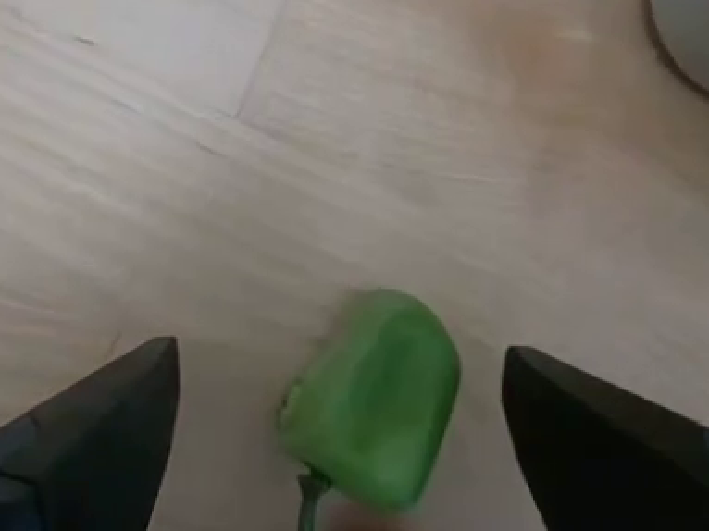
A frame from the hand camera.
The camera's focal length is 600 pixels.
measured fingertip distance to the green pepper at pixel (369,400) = 0.8 cm.
